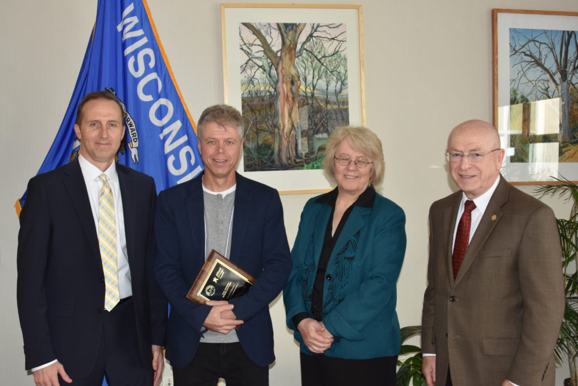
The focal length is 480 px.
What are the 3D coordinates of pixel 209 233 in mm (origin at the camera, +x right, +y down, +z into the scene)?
(-363, 182, 2186)

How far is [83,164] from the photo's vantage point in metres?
2.13

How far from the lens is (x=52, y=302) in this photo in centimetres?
199

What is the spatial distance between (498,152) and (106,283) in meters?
1.73

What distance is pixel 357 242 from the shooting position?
2.19 metres

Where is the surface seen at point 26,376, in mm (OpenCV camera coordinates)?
(-1729, 1207, 3162)

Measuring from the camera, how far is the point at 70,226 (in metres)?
2.01

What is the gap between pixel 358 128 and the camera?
91.3 inches

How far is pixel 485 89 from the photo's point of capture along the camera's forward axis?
368cm

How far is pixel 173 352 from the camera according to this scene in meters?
2.15

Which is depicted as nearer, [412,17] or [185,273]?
[185,273]

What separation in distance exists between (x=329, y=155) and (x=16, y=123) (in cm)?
216

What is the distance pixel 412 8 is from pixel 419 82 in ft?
1.80

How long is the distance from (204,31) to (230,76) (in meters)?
0.36

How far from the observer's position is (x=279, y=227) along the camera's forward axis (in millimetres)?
2279

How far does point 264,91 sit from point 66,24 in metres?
1.38

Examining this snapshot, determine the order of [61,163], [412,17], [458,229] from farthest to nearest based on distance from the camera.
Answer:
[412,17], [61,163], [458,229]

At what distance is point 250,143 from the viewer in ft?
11.0

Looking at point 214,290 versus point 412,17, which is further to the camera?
point 412,17

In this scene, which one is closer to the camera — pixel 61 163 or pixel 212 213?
pixel 212 213

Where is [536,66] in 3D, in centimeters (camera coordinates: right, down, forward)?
(188, -96, 366)

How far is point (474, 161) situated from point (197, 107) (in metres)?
2.03

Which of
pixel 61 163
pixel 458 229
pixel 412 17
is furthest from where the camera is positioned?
pixel 412 17
